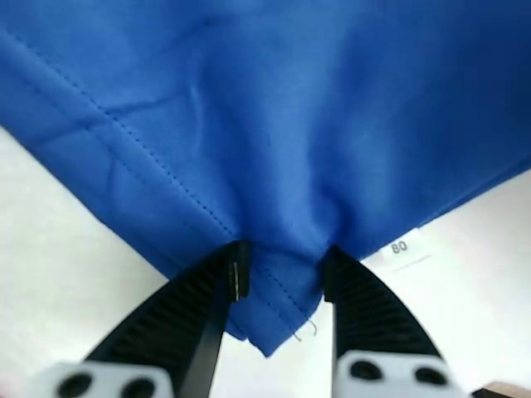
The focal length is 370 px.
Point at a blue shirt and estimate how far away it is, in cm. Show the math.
Position in the image: (274, 123)
Edge pixels: (56, 177), (509, 177)
Apparent size = 509 - 56 = 453 px
Physical size: about 13.8 cm
Distance = focal length * physical size / apparent size = 370 * 13.8 / 453 = 11.3 cm
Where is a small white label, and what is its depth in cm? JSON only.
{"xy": [401, 247], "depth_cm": 12.7}
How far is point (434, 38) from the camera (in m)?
0.10
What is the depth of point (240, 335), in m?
0.14
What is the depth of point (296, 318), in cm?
13.7
